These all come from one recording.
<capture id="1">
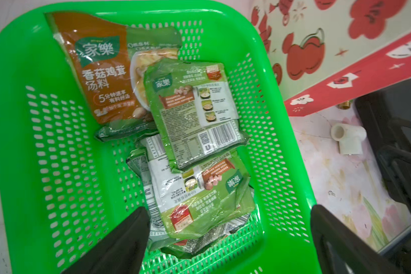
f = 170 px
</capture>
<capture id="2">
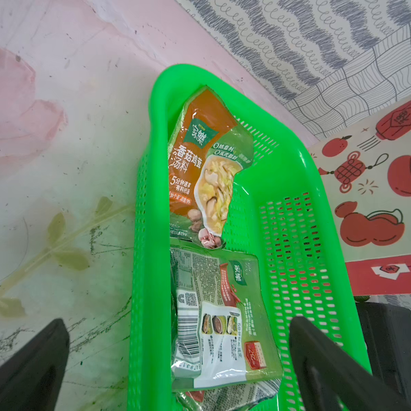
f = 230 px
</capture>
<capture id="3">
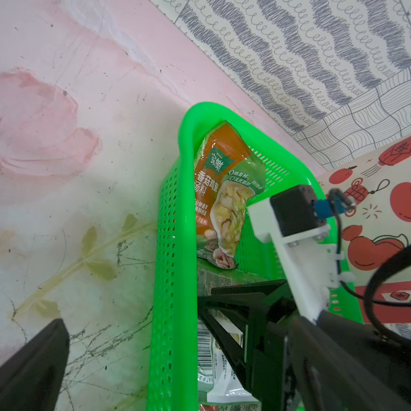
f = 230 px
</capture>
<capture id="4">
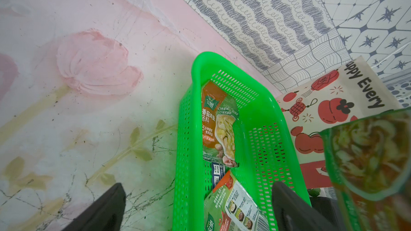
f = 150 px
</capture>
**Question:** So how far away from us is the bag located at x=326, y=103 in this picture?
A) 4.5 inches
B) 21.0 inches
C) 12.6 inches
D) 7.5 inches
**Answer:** C)

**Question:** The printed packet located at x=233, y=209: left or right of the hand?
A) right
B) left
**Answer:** A)

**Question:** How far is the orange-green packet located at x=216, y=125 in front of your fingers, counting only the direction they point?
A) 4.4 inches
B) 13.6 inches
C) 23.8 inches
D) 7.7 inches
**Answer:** D)

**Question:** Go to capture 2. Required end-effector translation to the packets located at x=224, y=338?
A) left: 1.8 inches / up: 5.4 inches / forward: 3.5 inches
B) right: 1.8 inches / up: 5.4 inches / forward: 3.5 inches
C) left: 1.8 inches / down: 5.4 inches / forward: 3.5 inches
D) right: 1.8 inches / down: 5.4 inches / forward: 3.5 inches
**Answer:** D)

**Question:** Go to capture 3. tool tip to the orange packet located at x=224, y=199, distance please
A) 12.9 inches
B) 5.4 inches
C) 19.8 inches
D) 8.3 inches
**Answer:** D)

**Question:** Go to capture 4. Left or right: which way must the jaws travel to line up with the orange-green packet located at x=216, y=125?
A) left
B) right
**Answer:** B)

